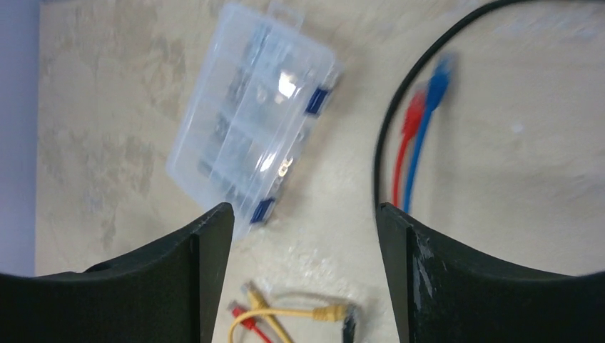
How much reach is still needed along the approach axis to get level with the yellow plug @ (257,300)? 54 mm
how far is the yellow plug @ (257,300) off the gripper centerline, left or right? 55 mm left
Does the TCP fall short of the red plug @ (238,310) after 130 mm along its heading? No
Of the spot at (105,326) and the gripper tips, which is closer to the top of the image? The gripper tips
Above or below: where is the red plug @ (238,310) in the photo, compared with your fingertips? Below
